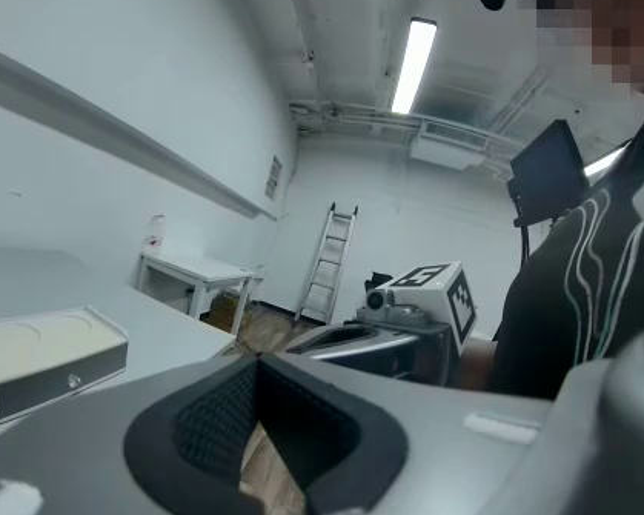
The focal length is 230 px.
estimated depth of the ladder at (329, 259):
3.6 metres.
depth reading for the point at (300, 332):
3.0 metres.
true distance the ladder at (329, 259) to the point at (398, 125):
2.1 metres.
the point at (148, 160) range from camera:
1.1 metres.
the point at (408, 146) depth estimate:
3.5 metres.
